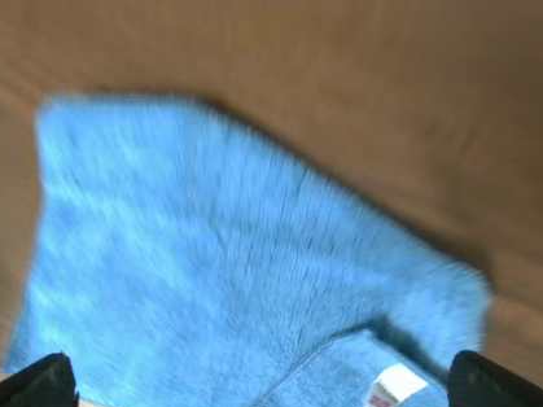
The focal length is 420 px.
Work out how far left or right the cloth at [231, 292] is from the claw. [metres]
=> 0.017 metres to the left.
How far is the white tag at [398, 383] from my fingertips? [metres]
=> 0.186 metres.
What advance is still needed to bring the fingertips level with the cloth at [231, 292]? [metres]
=> 0.164 metres.
